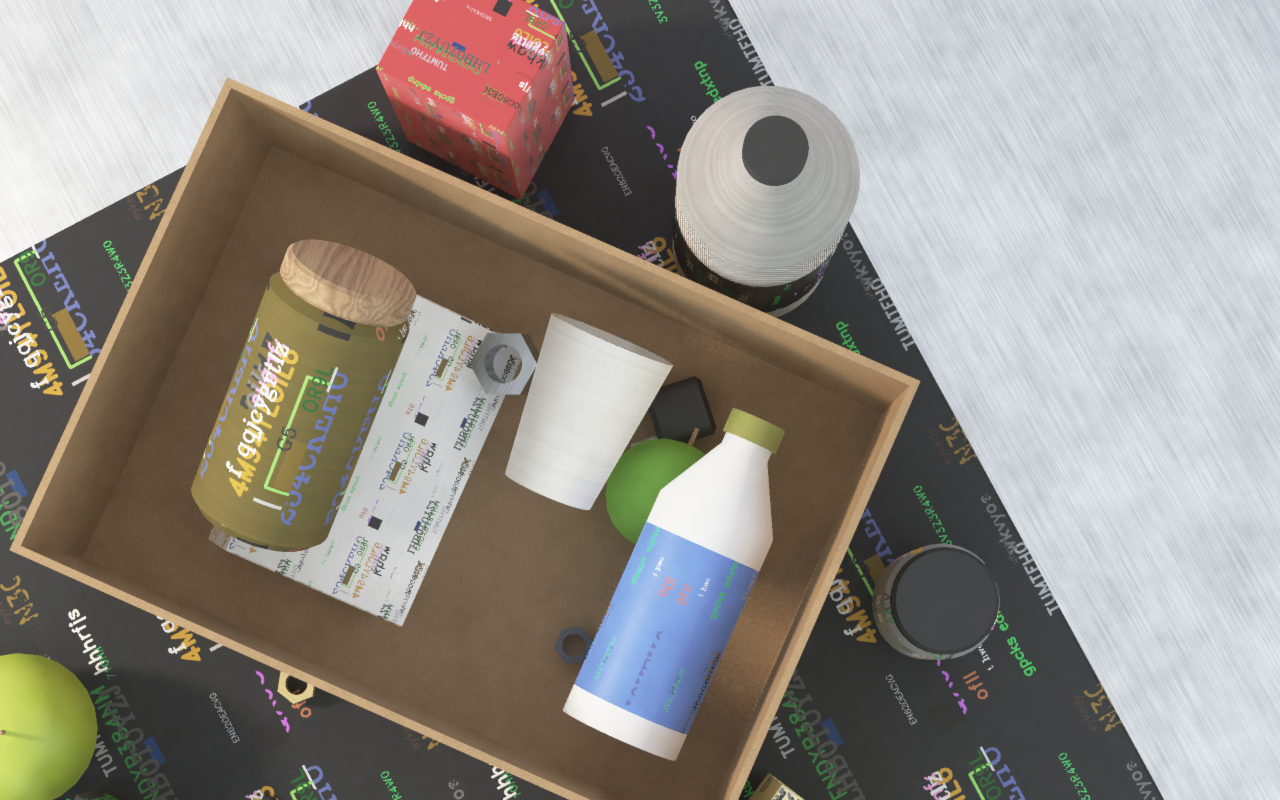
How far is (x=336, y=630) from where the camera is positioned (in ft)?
5.40

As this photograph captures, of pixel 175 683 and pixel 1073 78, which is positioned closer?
pixel 175 683

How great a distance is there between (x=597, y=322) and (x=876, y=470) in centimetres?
23.8

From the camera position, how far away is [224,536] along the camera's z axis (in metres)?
1.58

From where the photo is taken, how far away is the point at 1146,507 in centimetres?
248.1

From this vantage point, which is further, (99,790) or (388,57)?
(99,790)

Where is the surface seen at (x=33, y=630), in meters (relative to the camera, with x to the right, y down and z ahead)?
(-0.335, 0.127, 1.650)

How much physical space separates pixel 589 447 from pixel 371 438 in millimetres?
121

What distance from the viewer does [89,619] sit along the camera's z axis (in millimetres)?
1651

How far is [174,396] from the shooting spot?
1.66 meters

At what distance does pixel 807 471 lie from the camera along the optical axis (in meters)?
1.66

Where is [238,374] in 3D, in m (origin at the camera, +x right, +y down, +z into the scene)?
(-0.200, -0.013, 1.489)

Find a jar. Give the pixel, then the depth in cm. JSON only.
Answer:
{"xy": [936, 602], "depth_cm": 154.2}

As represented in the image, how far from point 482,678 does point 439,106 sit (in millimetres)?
340

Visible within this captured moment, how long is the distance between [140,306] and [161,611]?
6.19 inches

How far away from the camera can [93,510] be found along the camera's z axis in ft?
5.32

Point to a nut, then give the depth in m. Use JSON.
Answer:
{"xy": [562, 638], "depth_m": 1.637}

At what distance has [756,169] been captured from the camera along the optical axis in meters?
1.36

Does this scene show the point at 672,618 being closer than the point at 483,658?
Yes
